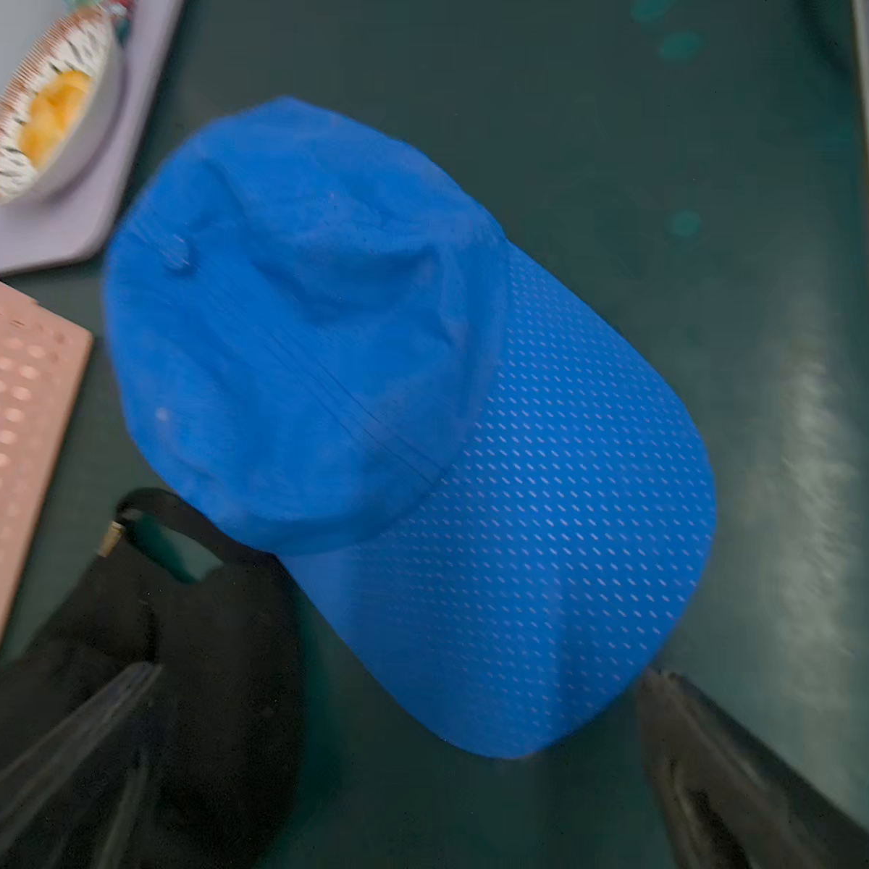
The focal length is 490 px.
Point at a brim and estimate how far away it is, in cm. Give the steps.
Location: (508, 605)
Endpoints: (398, 701), (648, 365)
Apparent size = √((648 − 398)² + (701 − 365)²) = 419 px
True size ≈ 15.2 cm
Depth = focal length × true size ÷ apparent size = 490 × 15.2 ÷ 419 = 17.8 cm
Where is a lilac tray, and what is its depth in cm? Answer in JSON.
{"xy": [59, 230], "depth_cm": 42.9}
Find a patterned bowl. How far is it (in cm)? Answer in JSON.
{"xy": [78, 43], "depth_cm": 46.6}
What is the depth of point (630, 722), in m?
0.162
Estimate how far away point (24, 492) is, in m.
0.338
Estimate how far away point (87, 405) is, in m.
0.355
